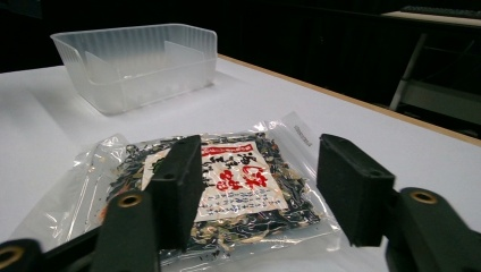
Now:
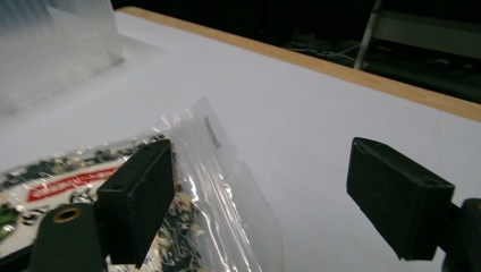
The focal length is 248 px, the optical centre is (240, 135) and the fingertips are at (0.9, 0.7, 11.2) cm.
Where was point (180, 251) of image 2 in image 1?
[300, 200]
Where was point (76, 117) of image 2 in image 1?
[187, 116]
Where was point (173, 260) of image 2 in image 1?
[295, 204]
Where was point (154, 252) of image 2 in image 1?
[281, 198]
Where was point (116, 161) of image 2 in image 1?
[234, 143]
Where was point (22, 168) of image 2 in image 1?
[168, 138]
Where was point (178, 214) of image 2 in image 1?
[292, 179]
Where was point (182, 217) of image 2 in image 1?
[293, 182]
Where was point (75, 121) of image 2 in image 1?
[187, 118]
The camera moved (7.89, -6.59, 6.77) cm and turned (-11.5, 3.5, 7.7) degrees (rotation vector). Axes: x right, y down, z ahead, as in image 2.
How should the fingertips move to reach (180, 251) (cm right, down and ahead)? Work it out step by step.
In image 1: (300, 200)
Lens distortion: small
Without the rotation = (300, 200) rotated by (11.5, -3.5, -7.7) degrees = (287, 141)
Disparity in y = 141 - 251 = -110 px
Pixels from centre = 141 - 135 = 6 px
Depth = (focal length · move down - pixels from centre · move ahead) / disparity = (248 · (-6.59) - 6 · 6.77) / (-110) = (-1634.32 - 40.62) / (-110) = -1674.94 / (-110) = 15.2 cm
Right of the camera = (x - centre x) · depth / focal length = (180 - 240) · 15.2 / 248 = -3.7 cm
Down from the camera = (y - centre y) · depth / focal length = (251 - 135) · 15.2 / 248 = 7.1 cm
Offset = (right, down, depth) - fingertips = (-3.7, 7.1, 15.2) - (0.9, 0.7, 11.2) = (-4.6, 6.4, 4.0) cm
Between the fingers? no
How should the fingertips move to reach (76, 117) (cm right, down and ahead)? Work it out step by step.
In image 1: (187, 116)
Lens distortion: small
Without the rotation = (187, 116) rotated by (11.5, -3.5, -7.7) degrees = (163, 73)
Disparity in x = 163 - 76 = 87 px
Pixels from centre = 163 - 240 = -77 px
Depth = (focal length · move right - pixels from centre · move ahead) / disparity = (248 · 7.89 - (-77) · 6.77) / 87 = (1956.72 - (-521.29)) / 87 = 2478.01 / 87 = 28.5 cm
Right of the camera ≈ -19.0 cm
Down from the camera ≈ -2.2 cm
Offset = (right, down, depth) - fingertips = (-19.0, -2.2, 28.5) - (0.9, 0.7, 11.2) = (-19.9, -2.9, 17.3) cm
Between the fingers? no
